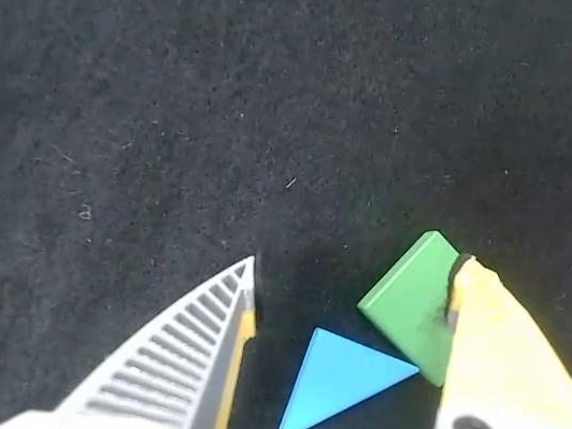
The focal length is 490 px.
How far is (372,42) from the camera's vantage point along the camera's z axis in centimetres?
16.5

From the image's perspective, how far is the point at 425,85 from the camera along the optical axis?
0.17 meters

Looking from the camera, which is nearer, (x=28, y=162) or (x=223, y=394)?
(x=223, y=394)

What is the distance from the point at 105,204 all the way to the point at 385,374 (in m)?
0.10

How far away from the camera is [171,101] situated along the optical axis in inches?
6.12

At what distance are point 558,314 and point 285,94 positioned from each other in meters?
0.12

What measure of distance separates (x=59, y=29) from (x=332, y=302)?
122 mm

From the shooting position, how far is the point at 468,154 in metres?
0.17

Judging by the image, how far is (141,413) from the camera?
8.1cm

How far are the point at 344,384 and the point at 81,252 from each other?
89 mm

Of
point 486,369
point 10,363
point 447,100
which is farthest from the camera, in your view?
point 447,100

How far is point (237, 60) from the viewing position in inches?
6.26

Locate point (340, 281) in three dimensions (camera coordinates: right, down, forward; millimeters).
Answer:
(18, 22, 159)

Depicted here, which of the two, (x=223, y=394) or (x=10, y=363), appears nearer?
(x=223, y=394)

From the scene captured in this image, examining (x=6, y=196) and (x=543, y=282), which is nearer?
(x=6, y=196)

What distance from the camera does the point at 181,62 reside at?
15.6 cm

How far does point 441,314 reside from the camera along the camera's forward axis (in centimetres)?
15.4

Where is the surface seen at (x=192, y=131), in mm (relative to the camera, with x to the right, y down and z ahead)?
(-30, -26, 156)

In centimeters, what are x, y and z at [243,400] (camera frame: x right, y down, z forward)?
(-1.3, 5.7, 15.2)

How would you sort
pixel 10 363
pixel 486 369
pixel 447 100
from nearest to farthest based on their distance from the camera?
pixel 486 369 < pixel 10 363 < pixel 447 100

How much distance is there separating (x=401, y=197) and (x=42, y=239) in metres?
0.11

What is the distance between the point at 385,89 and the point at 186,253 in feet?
0.28

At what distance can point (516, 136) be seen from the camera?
17.1 centimetres
